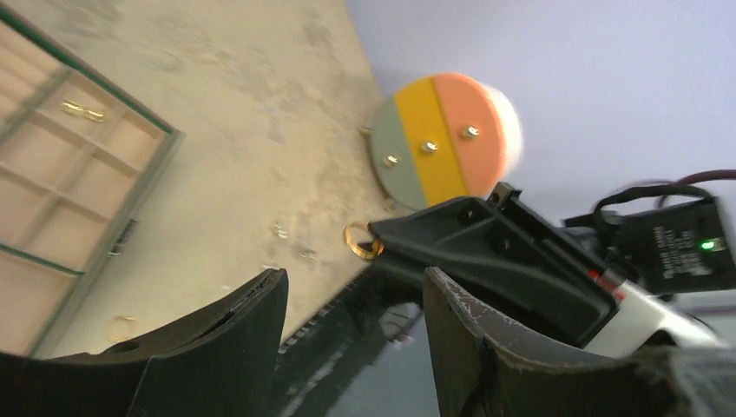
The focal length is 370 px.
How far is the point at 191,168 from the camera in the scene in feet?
1.37

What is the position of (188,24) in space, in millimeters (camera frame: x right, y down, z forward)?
(-230, -233, 460)

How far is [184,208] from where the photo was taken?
0.40 meters

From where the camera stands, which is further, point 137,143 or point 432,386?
point 432,386

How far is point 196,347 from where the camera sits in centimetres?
7.2

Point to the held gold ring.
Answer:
(361, 244)

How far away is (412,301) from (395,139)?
282 millimetres

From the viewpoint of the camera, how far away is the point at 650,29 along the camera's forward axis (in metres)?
0.59

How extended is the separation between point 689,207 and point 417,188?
453mm

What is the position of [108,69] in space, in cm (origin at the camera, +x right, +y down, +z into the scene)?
(-26.7, -14.3, 37.0)

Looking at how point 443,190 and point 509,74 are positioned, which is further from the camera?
point 509,74

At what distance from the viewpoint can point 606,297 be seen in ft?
0.60

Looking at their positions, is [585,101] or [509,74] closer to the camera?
[585,101]

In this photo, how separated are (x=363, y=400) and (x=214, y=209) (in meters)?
0.34

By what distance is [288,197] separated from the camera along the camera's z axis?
52.8 centimetres

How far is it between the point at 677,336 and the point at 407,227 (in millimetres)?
140

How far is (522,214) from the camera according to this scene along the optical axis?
227 mm

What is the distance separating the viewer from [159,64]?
415 mm
